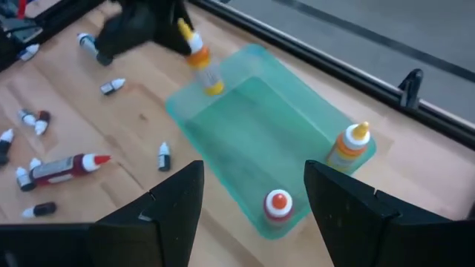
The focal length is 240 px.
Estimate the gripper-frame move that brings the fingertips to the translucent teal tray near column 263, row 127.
Right by 33 mm, then down by 78 mm, then forward by 291 mm.
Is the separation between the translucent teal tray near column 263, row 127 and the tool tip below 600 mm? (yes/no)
Yes.
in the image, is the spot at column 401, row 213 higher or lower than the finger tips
Lower.
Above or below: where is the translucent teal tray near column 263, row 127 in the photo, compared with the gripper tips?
Above.
